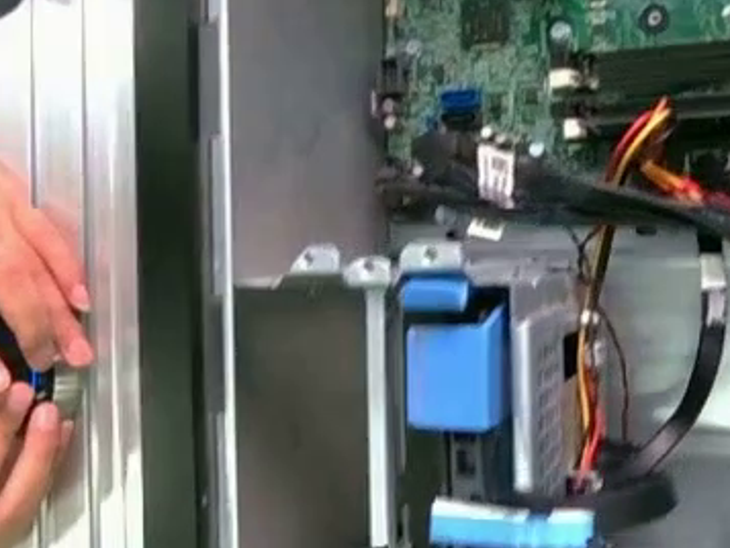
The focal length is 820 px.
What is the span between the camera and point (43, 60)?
18.78 inches

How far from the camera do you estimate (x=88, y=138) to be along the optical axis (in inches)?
18.26

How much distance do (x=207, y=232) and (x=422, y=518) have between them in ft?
0.32

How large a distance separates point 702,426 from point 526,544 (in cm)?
19.3

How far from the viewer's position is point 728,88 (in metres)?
0.30

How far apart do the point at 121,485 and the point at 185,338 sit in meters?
0.27

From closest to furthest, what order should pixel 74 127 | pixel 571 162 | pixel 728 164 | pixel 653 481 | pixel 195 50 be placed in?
pixel 653 481, pixel 195 50, pixel 728 164, pixel 571 162, pixel 74 127

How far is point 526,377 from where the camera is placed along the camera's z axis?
0.21m

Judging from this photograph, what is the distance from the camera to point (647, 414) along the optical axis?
336mm

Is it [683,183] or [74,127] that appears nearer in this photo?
[683,183]

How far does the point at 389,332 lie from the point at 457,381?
2.5 centimetres

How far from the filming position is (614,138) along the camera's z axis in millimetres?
320

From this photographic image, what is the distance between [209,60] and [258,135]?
0.201ft

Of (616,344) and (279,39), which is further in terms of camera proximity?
(616,344)

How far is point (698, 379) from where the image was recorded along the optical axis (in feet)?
0.91

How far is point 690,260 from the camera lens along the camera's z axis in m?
0.32

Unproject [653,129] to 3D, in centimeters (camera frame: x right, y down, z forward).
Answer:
(9.4, -4.7, 25.7)

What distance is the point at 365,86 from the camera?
0.35m

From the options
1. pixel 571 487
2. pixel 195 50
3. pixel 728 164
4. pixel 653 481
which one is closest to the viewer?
pixel 653 481

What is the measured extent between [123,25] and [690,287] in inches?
12.83

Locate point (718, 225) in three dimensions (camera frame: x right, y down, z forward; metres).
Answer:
(0.114, -0.015, 0.253)

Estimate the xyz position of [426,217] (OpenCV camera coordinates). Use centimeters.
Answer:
(2.7, -2.5, 35.7)

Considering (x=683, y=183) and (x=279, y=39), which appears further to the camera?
(x=279, y=39)
